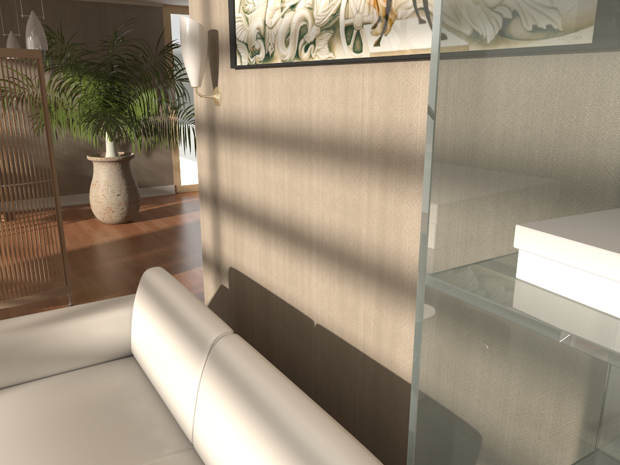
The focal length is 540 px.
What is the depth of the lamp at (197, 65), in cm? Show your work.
Edges: (195, 20), (215, 105)
Real span ≈ 36.5 cm
Span in the image = sqrt((215 - 195)^2 + (105 - 20)^2) = 87 px
Depth = focal length * real span / span in the image = 540 * 36.5 / 87 = 226.6 cm
